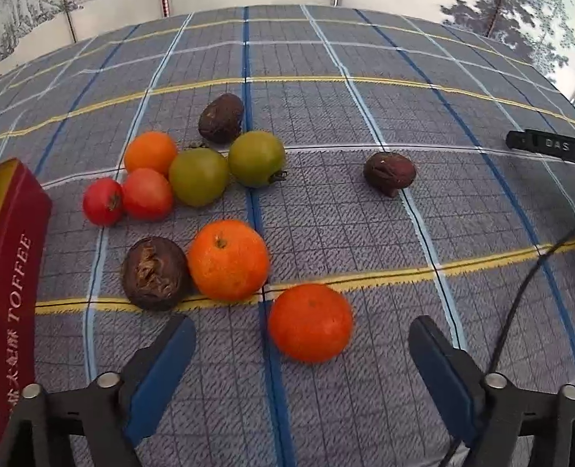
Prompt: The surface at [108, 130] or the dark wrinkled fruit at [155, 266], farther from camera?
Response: the surface at [108, 130]

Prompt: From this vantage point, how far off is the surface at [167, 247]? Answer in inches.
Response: ~5.6 inches

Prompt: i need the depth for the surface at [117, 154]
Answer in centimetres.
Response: ~21.1 centimetres

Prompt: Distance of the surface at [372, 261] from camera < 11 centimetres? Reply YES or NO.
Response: NO

